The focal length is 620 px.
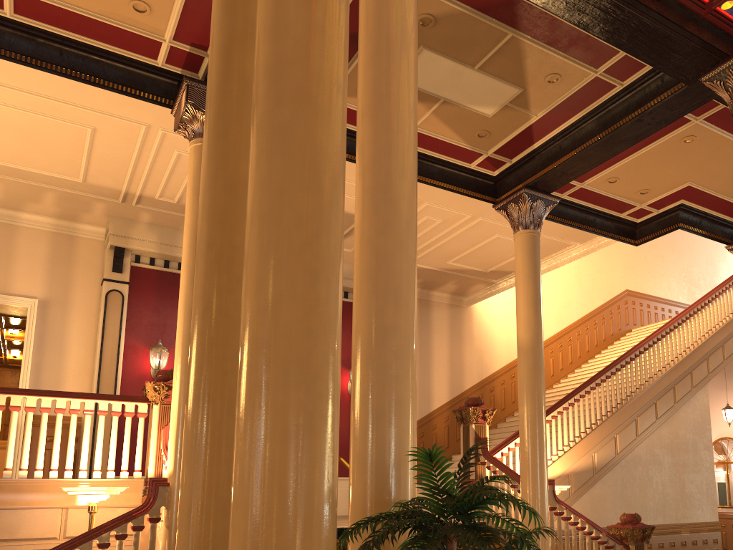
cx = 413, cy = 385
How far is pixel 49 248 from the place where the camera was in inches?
391

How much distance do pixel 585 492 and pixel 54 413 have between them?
8.48m

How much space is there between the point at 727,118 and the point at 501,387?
7966 millimetres

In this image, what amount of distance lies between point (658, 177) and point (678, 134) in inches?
41.1

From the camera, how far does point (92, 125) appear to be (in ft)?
24.6

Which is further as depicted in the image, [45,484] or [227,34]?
[45,484]

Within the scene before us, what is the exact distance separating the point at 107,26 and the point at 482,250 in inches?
278

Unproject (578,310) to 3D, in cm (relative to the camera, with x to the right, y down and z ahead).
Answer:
(419, -196, 1616)

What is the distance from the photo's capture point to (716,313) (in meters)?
12.8

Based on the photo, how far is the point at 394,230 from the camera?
3.30 metres

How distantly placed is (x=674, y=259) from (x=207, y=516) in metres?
18.8

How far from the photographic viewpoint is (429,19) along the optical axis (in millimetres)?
5730

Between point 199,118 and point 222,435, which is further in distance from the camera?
point 199,118

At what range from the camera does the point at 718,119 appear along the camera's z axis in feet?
23.9

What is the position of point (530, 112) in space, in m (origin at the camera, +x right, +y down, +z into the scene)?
(1.27, -3.13, 7.12)

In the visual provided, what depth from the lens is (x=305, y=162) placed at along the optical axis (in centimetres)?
213

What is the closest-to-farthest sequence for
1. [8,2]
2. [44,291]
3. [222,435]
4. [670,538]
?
1. [222,435]
2. [8,2]
3. [44,291]
4. [670,538]

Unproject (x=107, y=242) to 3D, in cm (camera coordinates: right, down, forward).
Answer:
(-506, -234, 1014)

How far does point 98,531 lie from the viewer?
5.28m

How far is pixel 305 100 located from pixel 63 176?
8123mm

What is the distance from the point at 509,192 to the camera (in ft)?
27.9

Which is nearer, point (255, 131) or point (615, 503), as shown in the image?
point (255, 131)

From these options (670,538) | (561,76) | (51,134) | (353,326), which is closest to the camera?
(353,326)
